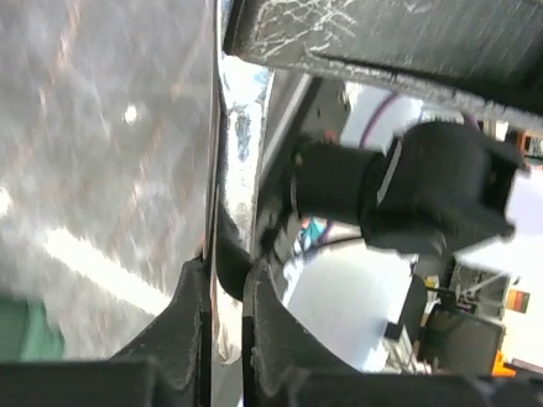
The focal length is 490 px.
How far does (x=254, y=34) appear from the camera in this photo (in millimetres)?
82

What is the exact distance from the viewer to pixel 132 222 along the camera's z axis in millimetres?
248

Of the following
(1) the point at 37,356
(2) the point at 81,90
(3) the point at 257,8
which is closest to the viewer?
(3) the point at 257,8

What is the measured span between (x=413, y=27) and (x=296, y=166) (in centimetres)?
27.5

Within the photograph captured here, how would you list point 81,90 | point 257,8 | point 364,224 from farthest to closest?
1. point 364,224
2. point 81,90
3. point 257,8

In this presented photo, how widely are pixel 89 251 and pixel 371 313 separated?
53.4 centimetres

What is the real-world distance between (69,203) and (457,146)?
0.229m

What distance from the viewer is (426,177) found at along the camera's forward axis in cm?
30.3

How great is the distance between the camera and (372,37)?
3.52 inches

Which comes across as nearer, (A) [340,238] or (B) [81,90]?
(B) [81,90]

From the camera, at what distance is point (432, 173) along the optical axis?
0.994ft

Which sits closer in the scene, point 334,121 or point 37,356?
point 37,356

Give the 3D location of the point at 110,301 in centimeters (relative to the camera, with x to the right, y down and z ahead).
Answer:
(-8.3, 5.0, 24.4)

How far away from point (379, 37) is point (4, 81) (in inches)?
5.77

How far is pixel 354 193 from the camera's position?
0.342 metres

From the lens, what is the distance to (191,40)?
26.1 cm

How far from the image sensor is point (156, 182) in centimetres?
25.8

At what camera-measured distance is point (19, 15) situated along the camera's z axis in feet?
0.572

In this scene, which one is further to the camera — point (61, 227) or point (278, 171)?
point (278, 171)

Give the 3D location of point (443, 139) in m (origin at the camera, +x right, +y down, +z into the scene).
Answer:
(0.107, -0.040, 0.312)

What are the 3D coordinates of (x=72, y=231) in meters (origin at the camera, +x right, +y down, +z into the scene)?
(-0.091, 0.013, 0.215)

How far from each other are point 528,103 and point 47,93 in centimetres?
16.9

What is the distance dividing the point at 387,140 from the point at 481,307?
3.882 meters
